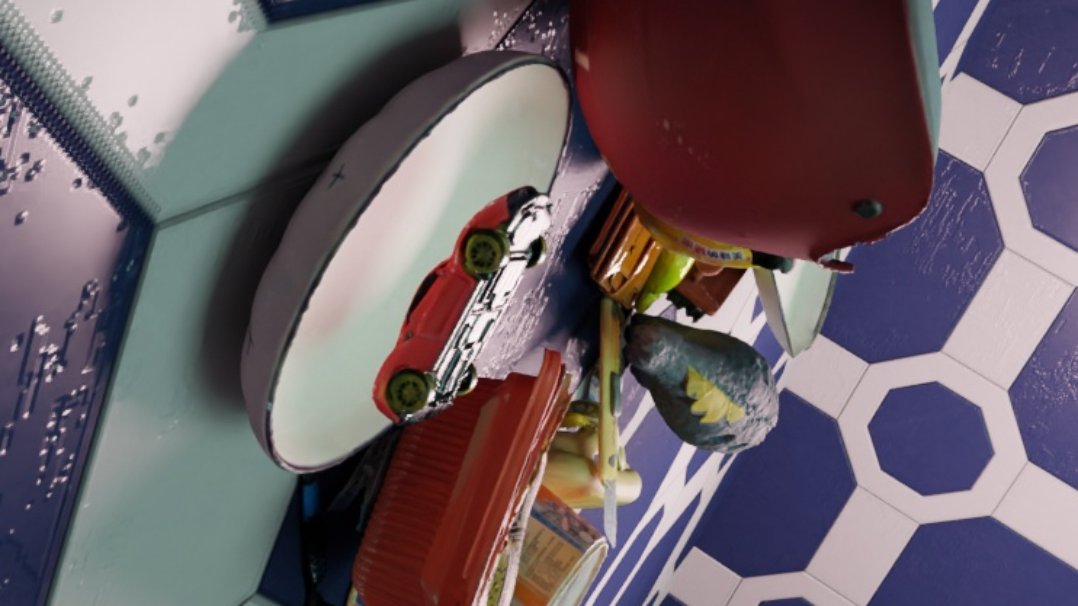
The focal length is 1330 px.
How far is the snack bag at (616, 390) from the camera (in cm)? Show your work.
Edge pixels: (596, 355), (596, 415)
True size ≈ 4.9 cm
Size in the image = 415 - 355 = 60 px
Depth = focal length · true size / size in the image = 1330 · 4.9 / 60 = 108.6 cm
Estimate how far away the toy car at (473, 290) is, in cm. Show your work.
Edge pixels: (526, 185), (399, 423)
True size ≈ 10.6 cm
Size in the image = √((526 - 399)² + (423 - 185)²) = 270 px
Depth = focal length · true size / size in the image = 1330 · 10.6 / 270 = 52.2 cm
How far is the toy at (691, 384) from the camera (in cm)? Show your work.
Edge pixels: (628, 371), (772, 371)
True size ≈ 11.4 cm
Size in the image = 772 - 628 = 144 px
Depth = focal length · true size / size in the image = 1330 · 11.4 / 144 = 105.3 cm
